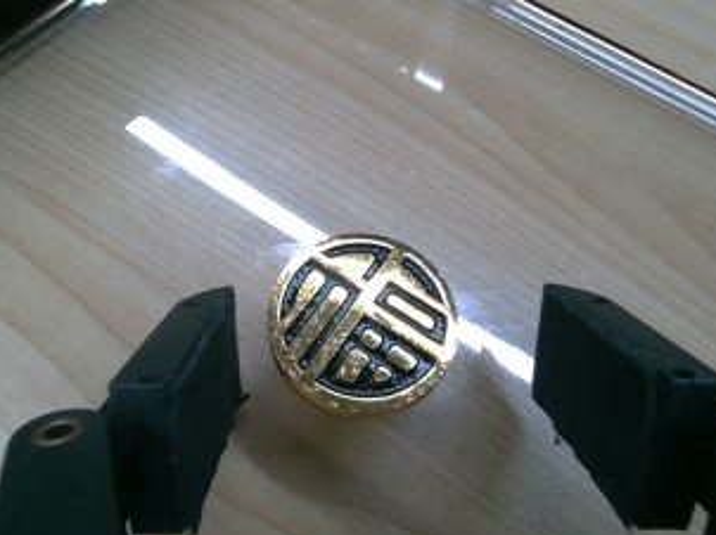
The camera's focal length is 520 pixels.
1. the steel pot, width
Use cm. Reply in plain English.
I'd need a view that shows the steel pot, and this one doesn't.
2. Where in the image can you see the round gold knob?
(363, 323)
